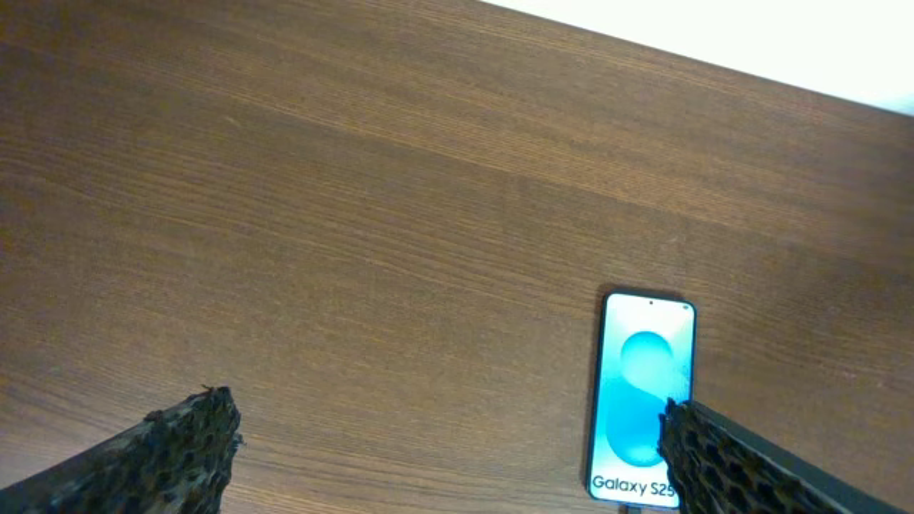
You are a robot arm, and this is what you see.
Find the depth of the phone at <646, 359>.

About 0.365 metres

Tell me which way, left or right, the TCP should go for the phone at <646, 359>.

Right

